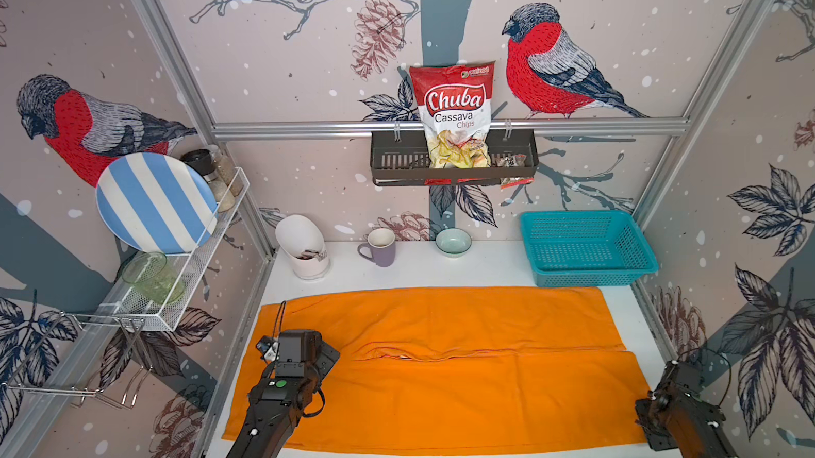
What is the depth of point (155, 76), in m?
0.790
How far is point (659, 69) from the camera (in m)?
0.875
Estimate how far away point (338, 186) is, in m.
1.120
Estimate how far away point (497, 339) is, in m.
1.010
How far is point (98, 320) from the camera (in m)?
0.620
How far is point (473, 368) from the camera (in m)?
0.956
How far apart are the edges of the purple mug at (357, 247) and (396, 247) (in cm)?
11.9
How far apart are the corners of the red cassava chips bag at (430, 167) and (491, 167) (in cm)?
14.4
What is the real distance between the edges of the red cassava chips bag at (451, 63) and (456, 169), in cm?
21.8
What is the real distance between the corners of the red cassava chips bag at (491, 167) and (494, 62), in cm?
21.9
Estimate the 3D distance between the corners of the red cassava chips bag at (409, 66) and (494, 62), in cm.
18.3
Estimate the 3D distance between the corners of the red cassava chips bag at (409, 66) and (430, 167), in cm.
21.4
